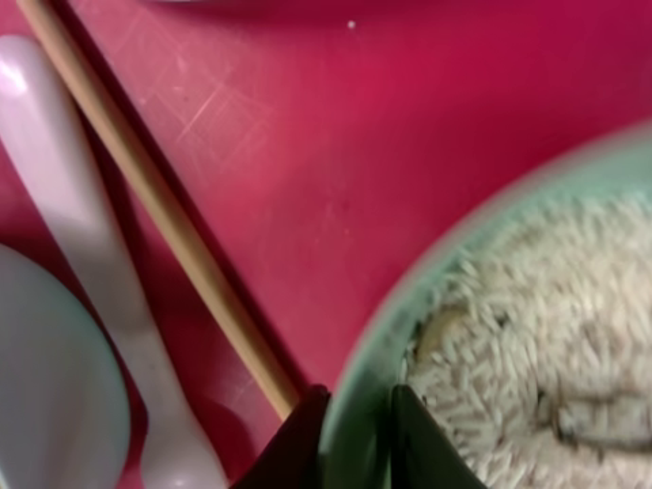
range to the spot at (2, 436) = 9 cm
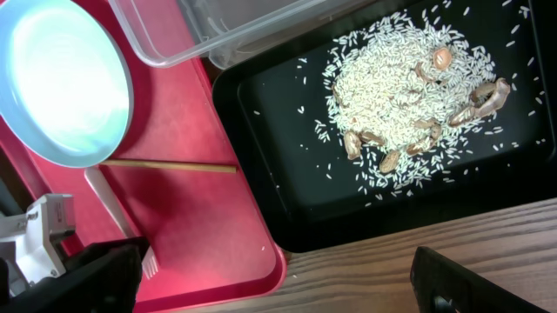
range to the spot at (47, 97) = 33 cm
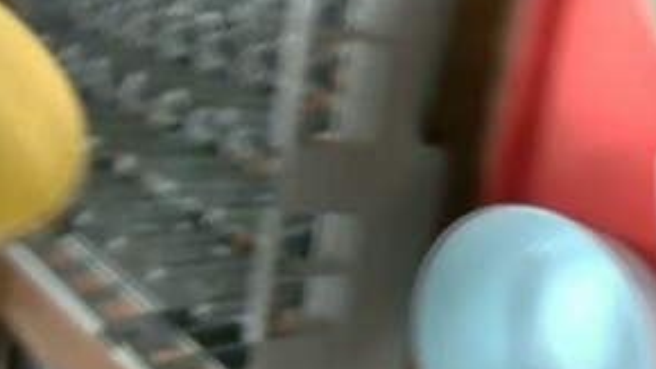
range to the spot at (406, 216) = 38 cm
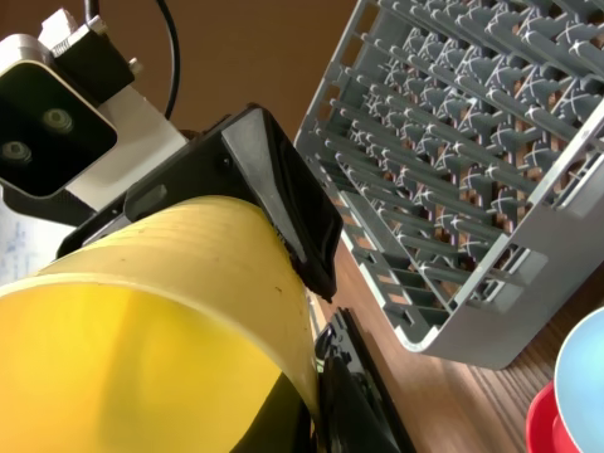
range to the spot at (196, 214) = 12 cm
